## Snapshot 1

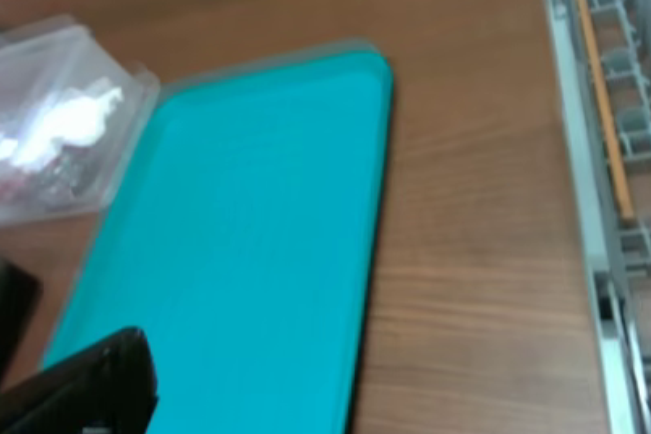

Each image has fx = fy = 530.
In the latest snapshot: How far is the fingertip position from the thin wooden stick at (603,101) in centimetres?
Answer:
about 30.8 cm
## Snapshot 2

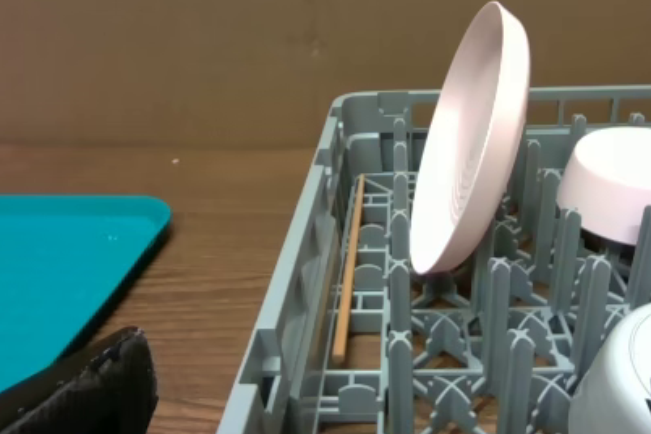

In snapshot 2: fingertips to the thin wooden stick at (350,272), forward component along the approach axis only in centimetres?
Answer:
about 23.6 cm
